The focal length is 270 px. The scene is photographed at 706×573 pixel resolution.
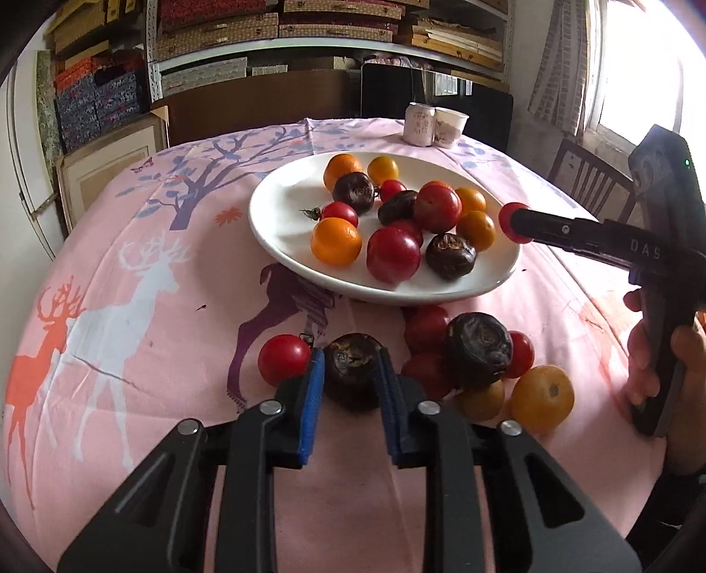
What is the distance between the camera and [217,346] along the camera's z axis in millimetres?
162

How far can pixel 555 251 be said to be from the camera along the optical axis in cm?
25.9

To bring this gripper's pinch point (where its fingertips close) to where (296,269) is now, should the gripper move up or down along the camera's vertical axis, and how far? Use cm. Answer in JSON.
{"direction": "up", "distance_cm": 4.8}

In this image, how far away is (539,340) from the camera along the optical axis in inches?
6.89

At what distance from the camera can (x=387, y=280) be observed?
187 mm

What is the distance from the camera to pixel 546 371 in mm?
122

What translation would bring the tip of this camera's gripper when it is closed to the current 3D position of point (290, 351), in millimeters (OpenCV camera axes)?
(-31, -3, 6)

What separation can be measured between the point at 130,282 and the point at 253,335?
0.470 feet

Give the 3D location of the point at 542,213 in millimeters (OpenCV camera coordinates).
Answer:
(124, -49, 137)

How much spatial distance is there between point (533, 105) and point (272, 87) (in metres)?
1.422

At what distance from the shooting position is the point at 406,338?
0.168 metres

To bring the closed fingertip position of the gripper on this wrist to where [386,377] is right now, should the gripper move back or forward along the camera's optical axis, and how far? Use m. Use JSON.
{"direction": "back", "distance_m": 0.031}

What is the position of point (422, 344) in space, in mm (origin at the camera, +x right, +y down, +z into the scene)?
(44, 32, 157)

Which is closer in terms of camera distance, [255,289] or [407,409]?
[407,409]

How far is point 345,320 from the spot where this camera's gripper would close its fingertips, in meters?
0.055

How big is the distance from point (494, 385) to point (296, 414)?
106 mm

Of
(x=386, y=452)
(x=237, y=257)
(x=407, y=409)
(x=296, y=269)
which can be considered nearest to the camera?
(x=407, y=409)

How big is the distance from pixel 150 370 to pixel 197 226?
0.558 ft

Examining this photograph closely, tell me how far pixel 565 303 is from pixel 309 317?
0.771 ft

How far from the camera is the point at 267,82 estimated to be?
0.875 metres

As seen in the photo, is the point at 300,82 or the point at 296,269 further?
the point at 300,82

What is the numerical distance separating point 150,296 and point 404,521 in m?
0.238

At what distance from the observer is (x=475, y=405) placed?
0.406 ft

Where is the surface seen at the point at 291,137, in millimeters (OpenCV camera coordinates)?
(-118, -310, 480)

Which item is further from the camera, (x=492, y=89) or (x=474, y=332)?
(x=492, y=89)

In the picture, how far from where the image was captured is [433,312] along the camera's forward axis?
0.161 metres

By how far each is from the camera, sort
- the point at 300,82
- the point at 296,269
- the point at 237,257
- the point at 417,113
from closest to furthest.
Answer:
the point at 296,269 → the point at 237,257 → the point at 417,113 → the point at 300,82
